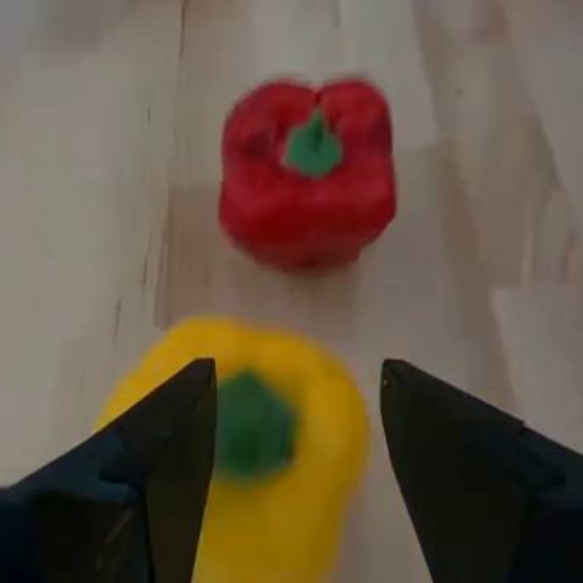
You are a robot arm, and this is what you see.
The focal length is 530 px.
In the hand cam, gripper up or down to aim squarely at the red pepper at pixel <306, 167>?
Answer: Up.
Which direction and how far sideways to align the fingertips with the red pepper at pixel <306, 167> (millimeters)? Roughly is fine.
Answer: 6 millimeters to the right.
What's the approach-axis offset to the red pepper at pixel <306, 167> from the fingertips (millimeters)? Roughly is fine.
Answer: 81 millimeters.
